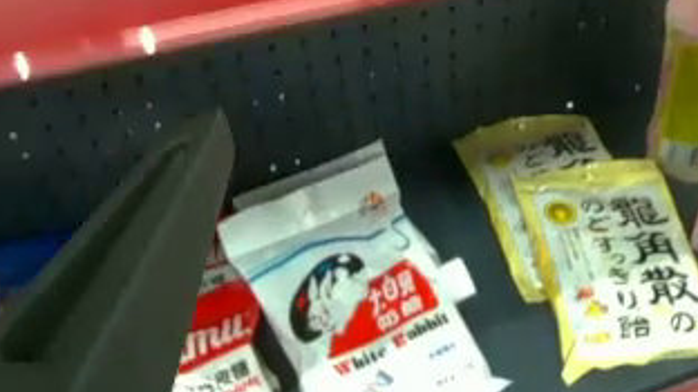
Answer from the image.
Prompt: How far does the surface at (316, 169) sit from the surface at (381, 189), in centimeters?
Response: I get 6.5 cm.

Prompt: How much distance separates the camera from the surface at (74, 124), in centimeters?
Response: It's 58.9 cm away.

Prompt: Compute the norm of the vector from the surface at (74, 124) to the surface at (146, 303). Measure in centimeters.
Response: About 52.5 cm.

